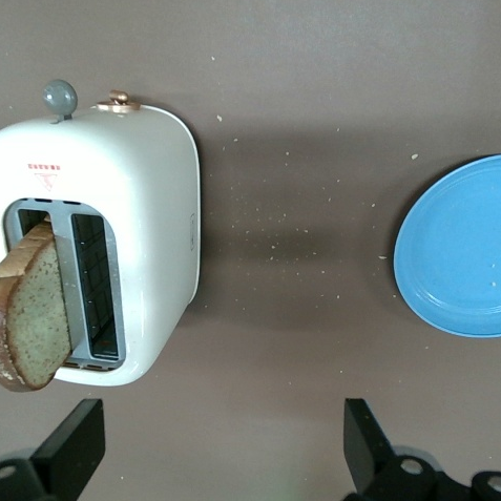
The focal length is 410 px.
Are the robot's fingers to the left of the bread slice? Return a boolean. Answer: False
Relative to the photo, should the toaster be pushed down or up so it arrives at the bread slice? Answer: Down.
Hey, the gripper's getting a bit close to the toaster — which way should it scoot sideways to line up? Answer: Left.
